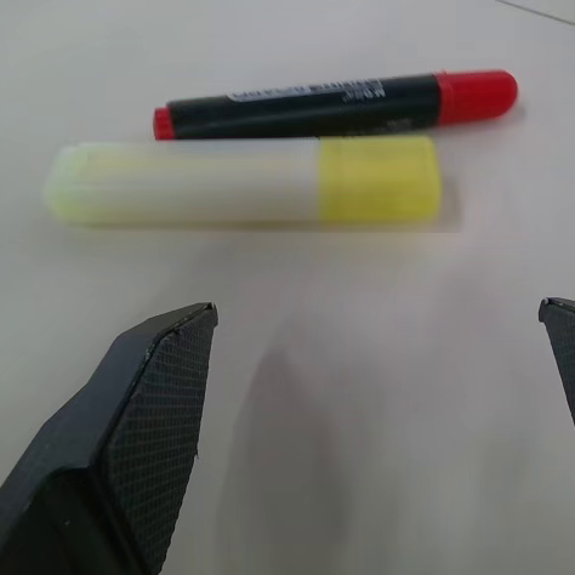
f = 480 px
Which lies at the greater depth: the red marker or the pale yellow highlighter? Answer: the red marker
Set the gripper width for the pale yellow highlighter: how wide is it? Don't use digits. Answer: twenty-six millimetres
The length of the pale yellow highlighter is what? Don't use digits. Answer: one hundred seventeen millimetres
